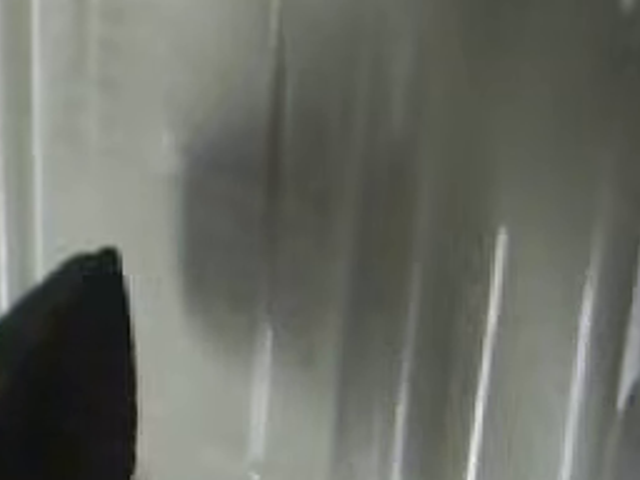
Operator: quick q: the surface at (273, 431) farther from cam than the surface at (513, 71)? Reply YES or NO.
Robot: YES
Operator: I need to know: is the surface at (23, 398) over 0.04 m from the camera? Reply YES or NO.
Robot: YES
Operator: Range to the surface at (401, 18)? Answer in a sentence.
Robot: That's 0.100 m.
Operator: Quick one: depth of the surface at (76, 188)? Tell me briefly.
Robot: 0.144 m, roughly.
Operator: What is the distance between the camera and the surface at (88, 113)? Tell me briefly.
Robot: 0.138 m from the camera.
